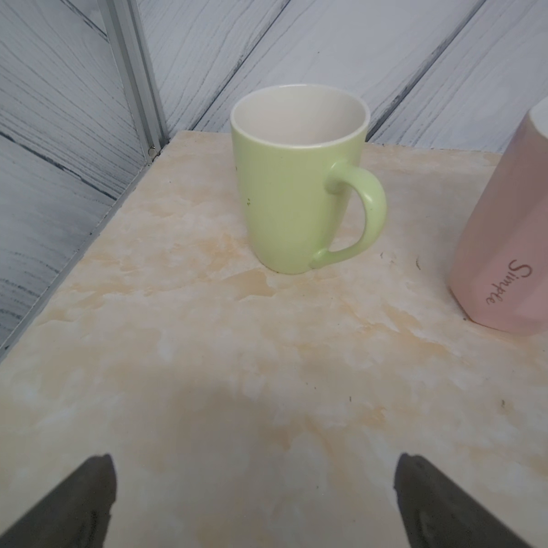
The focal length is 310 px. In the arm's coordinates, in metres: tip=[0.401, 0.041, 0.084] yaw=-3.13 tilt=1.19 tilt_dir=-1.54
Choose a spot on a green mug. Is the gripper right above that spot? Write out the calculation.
Green mug: pixel (294, 189)
Spot straight below the gripper: (250, 504)
Offset right in the image ≈ 0.027 m
Offset up in the image ≈ 0.128 m
Image right, in the arm's axes = (cos(yaw), sin(yaw)) = (cos(-3.13), sin(-3.13)) = (-1.000, -0.012)
Image up, in the arm's axes = (-sin(yaw), cos(yaw)) = (0.012, -1.000)
Move = offset right × image right + offset up × image up = 0.027 × (-1.000, -0.012) + 0.128 × (0.012, -1.000) = (-0.025, -0.128) m
Target = tip + move = (0.401, 0.041) + (-0.025, -0.128) = (0.376, -0.087) m
Length of the move = √((-0.025)² + (-0.128)²) = 0.130 m
Lined up (within 0.02 m)? 0.130 ≥ 0.02, so no
